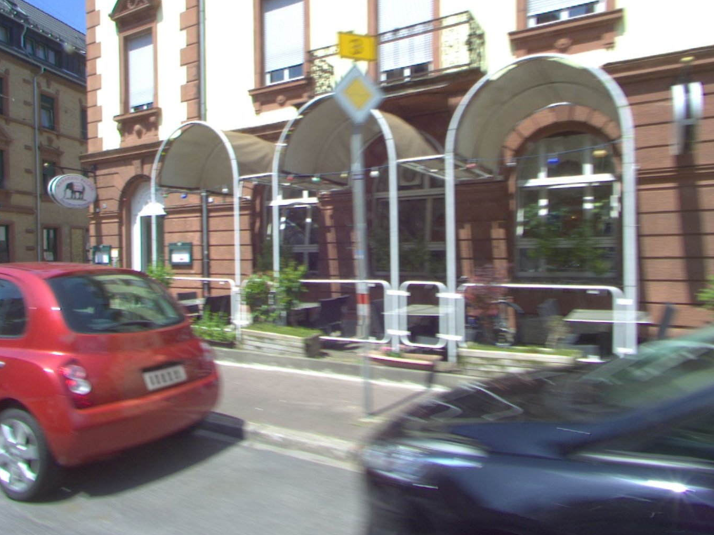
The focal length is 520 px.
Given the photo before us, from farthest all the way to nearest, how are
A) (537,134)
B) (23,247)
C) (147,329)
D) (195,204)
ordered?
(23,247), (195,204), (537,134), (147,329)

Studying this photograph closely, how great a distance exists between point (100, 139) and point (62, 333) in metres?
11.6

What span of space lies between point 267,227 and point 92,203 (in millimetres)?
5403

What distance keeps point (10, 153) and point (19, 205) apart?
2442mm

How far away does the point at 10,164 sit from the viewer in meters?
24.1

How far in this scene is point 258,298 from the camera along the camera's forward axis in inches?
299

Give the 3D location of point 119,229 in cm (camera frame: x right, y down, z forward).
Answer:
(-612, -94, 1293)

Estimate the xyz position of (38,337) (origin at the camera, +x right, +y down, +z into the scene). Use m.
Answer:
(-2.12, 0.45, 3.32)

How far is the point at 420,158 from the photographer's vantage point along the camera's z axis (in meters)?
6.49

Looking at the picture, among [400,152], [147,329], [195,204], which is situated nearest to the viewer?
[147,329]

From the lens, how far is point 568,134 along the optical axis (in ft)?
27.5

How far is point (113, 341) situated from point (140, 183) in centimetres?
1051

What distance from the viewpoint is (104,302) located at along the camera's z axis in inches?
190

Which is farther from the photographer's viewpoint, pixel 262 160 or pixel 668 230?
pixel 262 160

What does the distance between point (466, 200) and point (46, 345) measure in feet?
22.8

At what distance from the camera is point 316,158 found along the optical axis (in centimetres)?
841

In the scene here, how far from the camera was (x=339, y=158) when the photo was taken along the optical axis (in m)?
8.95

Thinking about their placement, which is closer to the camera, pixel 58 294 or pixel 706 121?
pixel 58 294

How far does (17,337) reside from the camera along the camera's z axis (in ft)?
12.9

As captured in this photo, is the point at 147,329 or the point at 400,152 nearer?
the point at 147,329

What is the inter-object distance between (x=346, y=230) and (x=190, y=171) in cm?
311

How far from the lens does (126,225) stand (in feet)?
42.7

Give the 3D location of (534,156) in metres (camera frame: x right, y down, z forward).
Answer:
(3.04, -1.84, 9.08)
